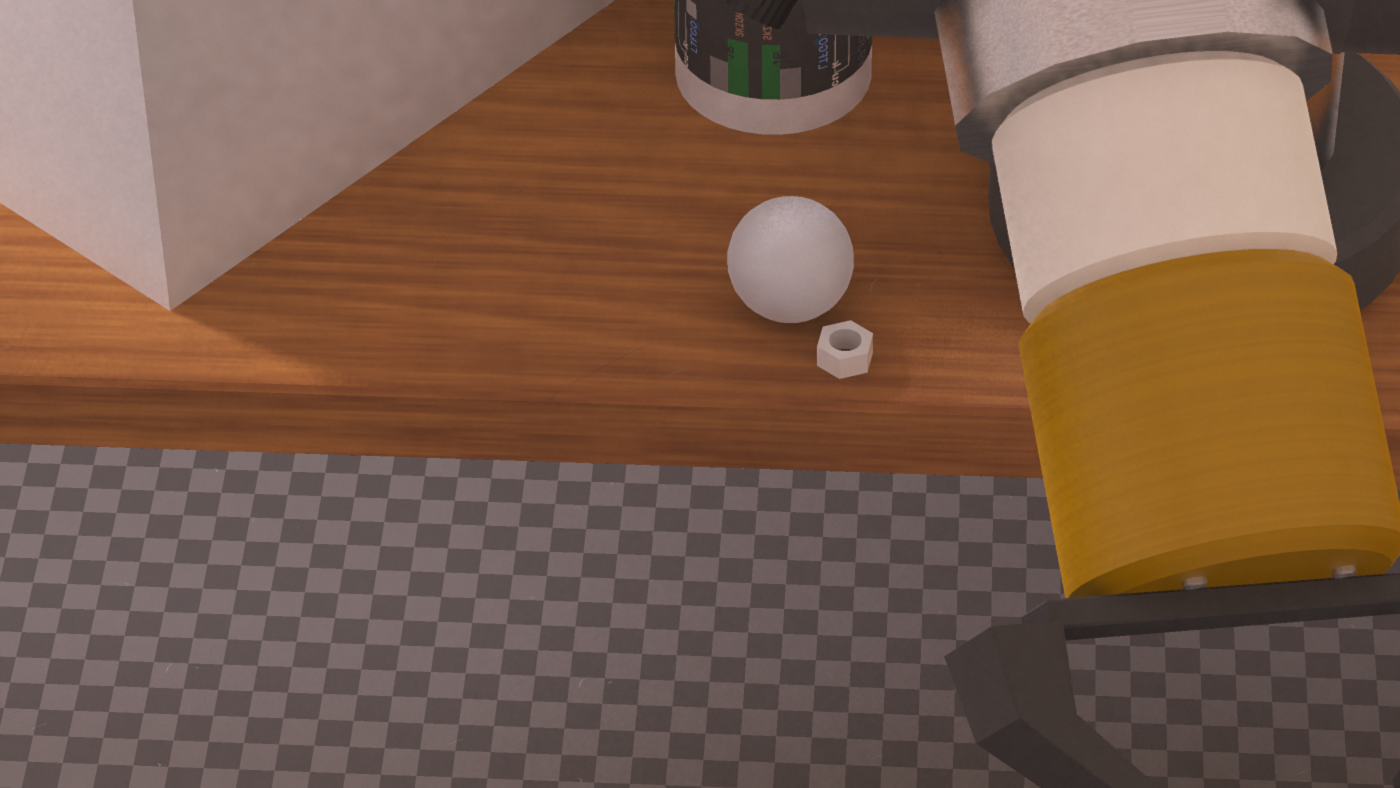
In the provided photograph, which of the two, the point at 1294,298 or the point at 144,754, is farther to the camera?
the point at 144,754

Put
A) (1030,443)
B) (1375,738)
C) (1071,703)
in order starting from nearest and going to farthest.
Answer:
(1071,703) < (1030,443) < (1375,738)

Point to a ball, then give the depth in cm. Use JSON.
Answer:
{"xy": [790, 259], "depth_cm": 142.0}

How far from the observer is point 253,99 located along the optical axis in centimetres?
143.8

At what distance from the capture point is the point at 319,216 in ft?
4.881

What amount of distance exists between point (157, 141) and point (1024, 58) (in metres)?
0.536

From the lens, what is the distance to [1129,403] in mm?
908

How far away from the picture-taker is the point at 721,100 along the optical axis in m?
1.512

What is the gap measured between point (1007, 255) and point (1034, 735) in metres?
0.581

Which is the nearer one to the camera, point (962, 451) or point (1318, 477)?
point (1318, 477)

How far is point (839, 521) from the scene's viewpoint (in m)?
2.403

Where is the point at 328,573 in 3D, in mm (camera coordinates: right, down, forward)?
(-193, 93, 2379)

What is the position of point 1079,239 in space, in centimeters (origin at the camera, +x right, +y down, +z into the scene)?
(7.7, -3.1, 92.3)

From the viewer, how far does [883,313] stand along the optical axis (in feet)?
4.760

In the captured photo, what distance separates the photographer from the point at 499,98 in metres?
1.531

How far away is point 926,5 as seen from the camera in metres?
0.955

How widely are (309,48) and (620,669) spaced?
917mm

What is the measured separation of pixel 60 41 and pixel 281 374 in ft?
0.407
